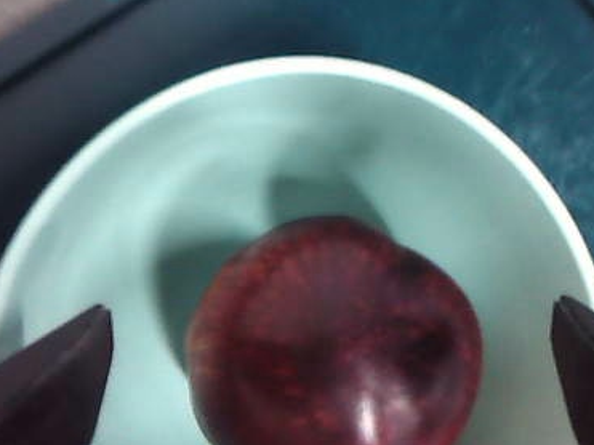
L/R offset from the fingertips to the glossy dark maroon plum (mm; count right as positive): -1
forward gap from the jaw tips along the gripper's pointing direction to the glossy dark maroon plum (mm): 12
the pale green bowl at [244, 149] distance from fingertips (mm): 73
